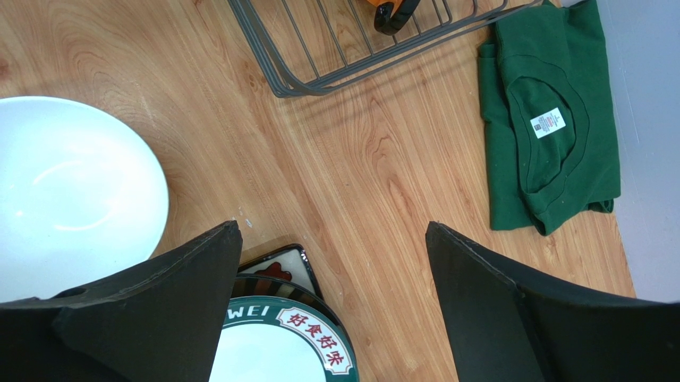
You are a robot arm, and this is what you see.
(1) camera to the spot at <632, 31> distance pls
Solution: Close to 16.0 in.
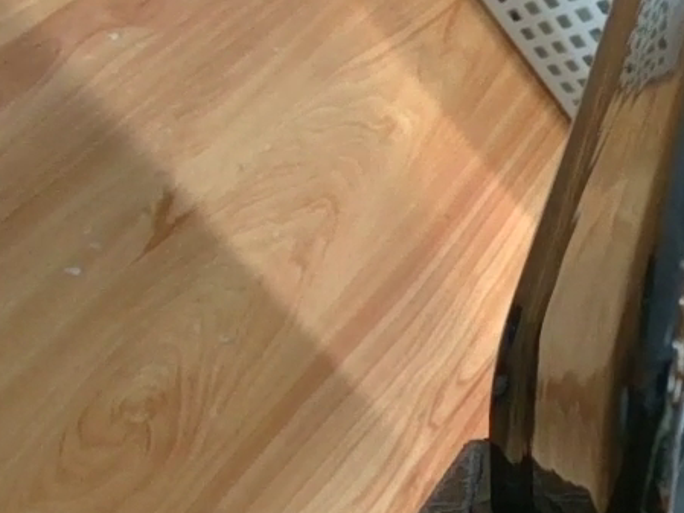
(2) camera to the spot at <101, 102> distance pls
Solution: Close to 13.9 in.
